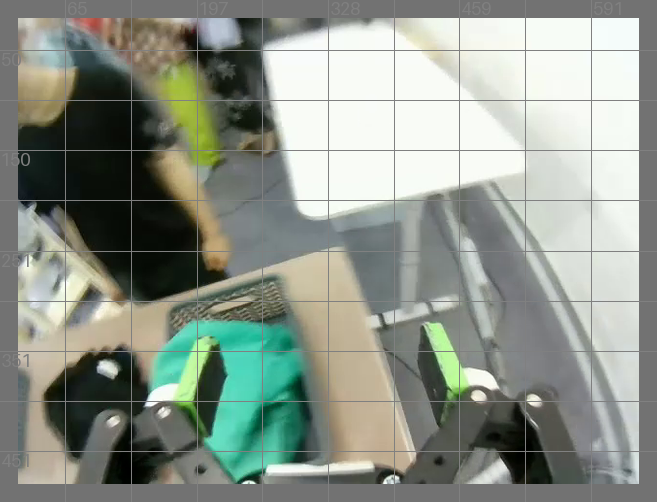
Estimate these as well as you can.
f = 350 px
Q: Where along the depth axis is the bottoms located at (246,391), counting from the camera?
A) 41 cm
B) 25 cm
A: A
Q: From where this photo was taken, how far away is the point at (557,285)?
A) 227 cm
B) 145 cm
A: B
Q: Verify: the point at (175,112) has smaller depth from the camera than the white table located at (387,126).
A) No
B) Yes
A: A
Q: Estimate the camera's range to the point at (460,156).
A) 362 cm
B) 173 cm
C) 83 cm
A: C
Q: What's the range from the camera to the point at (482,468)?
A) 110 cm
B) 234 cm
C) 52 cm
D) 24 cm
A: A
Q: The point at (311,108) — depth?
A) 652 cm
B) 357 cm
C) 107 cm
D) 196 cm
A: C
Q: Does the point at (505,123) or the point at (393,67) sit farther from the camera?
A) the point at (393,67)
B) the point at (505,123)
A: B
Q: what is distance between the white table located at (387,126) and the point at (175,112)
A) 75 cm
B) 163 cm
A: B
